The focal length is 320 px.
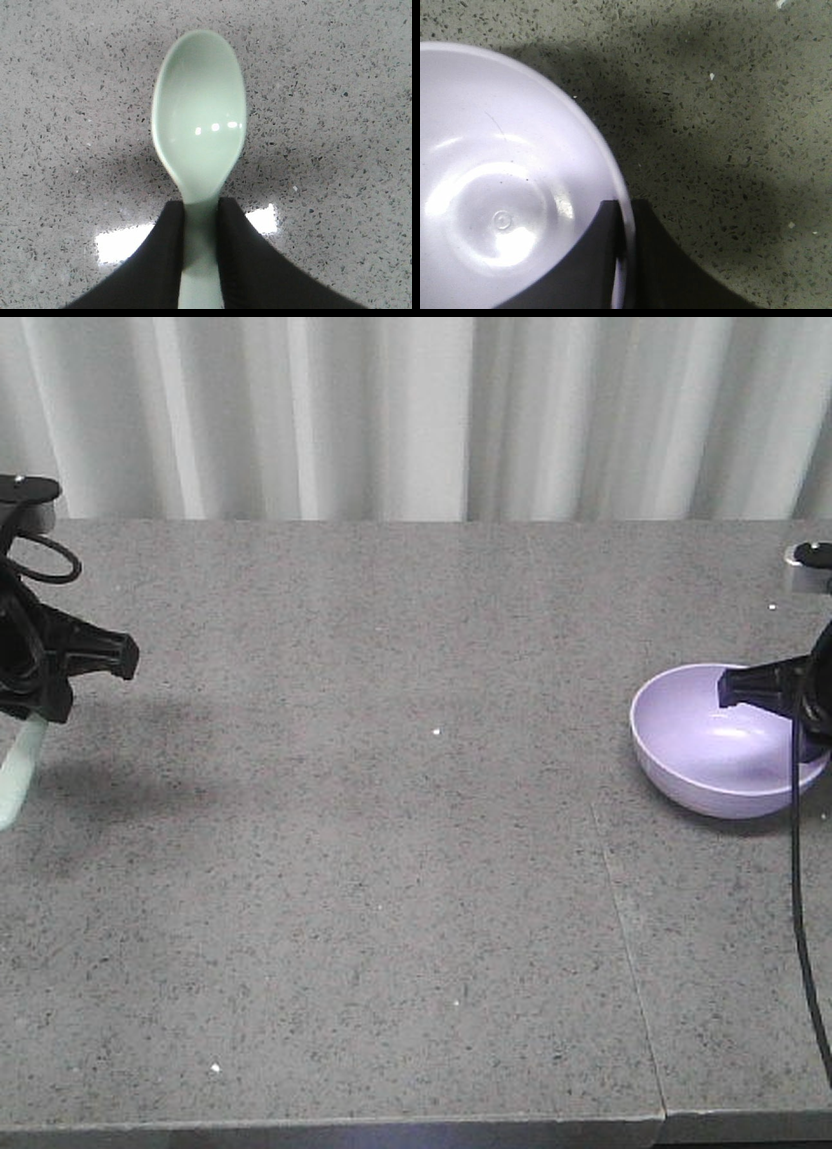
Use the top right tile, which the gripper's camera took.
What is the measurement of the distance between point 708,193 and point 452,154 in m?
0.12

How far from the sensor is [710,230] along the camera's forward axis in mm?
160

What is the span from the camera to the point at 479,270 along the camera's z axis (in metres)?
0.15

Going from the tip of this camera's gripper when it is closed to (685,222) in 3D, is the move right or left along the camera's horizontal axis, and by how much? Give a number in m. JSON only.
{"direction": "right", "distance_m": 0.030}

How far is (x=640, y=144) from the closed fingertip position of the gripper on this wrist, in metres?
0.05

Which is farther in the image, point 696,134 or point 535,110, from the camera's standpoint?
point 696,134

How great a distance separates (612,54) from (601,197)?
0.07m

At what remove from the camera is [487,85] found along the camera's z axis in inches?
5.05

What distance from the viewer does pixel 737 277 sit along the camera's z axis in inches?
6.26

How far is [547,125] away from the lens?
0.14 metres

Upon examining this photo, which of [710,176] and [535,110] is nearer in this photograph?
[535,110]

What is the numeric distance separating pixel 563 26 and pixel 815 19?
0.13 meters

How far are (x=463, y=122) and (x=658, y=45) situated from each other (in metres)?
0.10

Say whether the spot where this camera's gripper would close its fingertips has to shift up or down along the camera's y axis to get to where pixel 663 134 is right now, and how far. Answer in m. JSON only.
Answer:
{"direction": "up", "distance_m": 0.035}

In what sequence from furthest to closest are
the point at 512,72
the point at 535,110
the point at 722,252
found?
1. the point at 722,252
2. the point at 535,110
3. the point at 512,72

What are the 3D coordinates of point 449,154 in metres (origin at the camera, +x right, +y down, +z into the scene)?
(-0.082, 0.005, 0.151)

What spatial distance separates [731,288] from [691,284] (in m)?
0.11

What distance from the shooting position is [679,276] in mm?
71

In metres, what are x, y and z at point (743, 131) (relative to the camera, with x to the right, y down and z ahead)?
(0.060, -0.007, 0.162)

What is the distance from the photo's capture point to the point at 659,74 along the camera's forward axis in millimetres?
162

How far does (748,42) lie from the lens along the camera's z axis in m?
0.16

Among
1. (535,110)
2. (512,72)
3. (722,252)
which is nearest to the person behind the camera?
(512,72)

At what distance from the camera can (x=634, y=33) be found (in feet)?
0.53

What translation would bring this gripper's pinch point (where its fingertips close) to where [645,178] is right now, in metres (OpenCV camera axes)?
(0.010, -0.013, 0.039)

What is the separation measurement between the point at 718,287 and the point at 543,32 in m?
0.14

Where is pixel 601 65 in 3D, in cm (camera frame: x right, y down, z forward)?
(-1.2, -4.0, 16.2)
